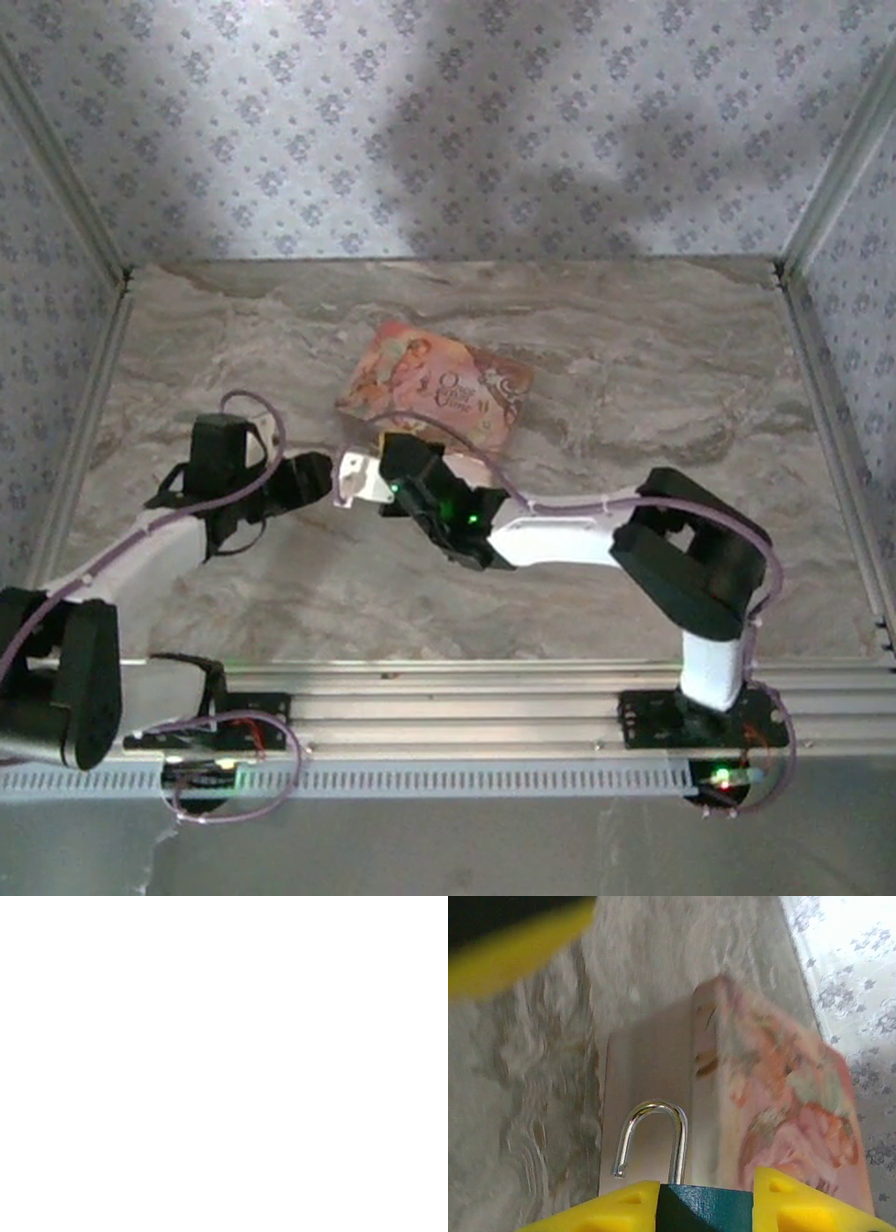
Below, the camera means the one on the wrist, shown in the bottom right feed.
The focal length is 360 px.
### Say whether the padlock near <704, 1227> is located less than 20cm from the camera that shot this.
Yes.

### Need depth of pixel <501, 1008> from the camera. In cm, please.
Roughly 18.1cm.

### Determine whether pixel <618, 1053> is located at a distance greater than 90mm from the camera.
Yes.

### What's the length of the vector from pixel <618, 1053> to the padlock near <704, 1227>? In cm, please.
Roughly 14.8cm.

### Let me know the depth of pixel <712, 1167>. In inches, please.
Roughly 5.6in.

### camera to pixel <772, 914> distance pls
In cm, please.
Roughly 48.1cm.

